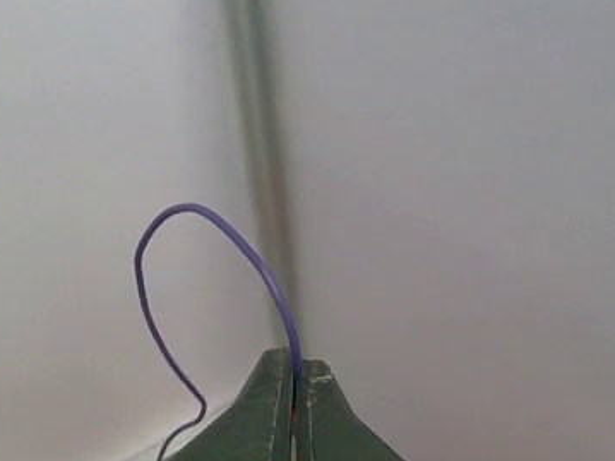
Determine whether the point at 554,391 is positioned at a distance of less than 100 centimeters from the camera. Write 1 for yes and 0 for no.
1
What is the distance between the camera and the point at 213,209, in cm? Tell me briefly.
Somewhere near 66.7 centimeters.
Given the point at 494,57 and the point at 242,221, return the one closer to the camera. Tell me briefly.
Should be the point at 494,57.
